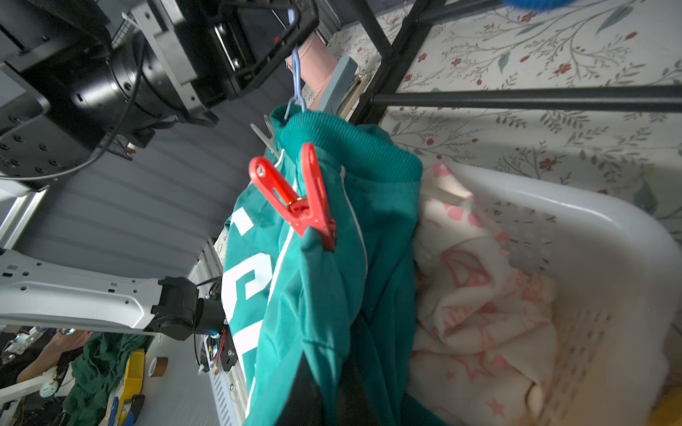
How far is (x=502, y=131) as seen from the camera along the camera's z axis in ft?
0.930

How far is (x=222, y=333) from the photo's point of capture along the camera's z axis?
482 mm

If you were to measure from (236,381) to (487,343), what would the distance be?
0.425 metres

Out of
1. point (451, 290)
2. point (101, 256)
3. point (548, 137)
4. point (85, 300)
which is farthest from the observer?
point (101, 256)

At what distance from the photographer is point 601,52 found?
248 mm

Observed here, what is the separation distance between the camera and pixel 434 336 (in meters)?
0.146

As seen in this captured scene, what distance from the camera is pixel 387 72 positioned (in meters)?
0.424

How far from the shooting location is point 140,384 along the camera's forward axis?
64.6cm

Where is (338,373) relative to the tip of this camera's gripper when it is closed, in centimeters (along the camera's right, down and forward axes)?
(0.2, -0.8, -2.9)

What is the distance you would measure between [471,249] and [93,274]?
1.641 feet

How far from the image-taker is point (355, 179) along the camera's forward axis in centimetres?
14.0

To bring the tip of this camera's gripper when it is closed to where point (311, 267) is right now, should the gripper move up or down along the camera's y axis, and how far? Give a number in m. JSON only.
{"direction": "up", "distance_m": 0.031}

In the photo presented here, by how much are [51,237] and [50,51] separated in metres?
0.603

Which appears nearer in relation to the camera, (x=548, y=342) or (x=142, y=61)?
(x=548, y=342)

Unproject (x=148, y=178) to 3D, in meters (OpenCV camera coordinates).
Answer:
(-0.469, -0.073, 0.616)

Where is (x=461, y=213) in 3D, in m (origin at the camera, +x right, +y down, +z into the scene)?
(0.079, 0.002, 0.143)

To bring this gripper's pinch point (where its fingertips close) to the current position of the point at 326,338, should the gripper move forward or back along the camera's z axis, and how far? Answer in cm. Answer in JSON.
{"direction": "back", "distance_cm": 2.5}

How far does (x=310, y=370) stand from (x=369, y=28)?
0.454 m

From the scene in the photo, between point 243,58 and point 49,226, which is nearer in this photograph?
point 243,58

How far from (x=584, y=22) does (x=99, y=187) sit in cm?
89.8

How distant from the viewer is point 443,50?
397 millimetres

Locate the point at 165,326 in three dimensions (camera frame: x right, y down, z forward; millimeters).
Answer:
(-276, 182, 400)

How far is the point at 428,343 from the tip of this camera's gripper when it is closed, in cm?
8.3

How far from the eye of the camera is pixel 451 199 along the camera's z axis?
6.08 inches

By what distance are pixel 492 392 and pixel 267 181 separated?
16.9 cm

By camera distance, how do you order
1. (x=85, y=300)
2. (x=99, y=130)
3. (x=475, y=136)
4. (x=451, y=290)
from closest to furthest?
(x=451, y=290) → (x=99, y=130) → (x=475, y=136) → (x=85, y=300)
